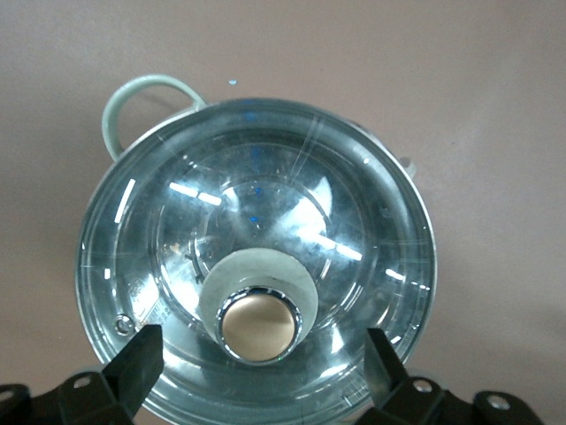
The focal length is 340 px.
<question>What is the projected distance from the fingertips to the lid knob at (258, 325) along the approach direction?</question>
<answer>0.3 inches ahead.</answer>
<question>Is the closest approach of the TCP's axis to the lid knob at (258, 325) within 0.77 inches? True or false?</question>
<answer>true</answer>
